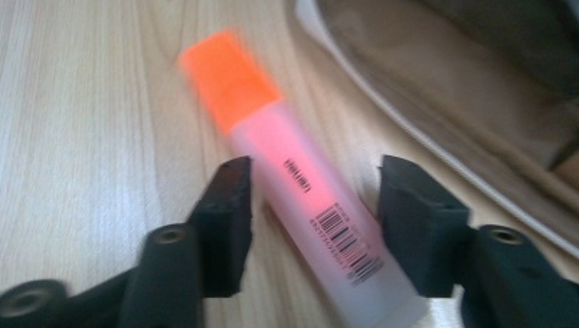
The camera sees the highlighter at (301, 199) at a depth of 3.9 inches.
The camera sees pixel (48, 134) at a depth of 5.0 inches.
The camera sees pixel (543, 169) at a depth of 4.1 inches.
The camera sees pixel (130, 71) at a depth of 5.4 inches.
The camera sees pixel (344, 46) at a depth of 4.8 inches.
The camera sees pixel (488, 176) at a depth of 4.3 inches.
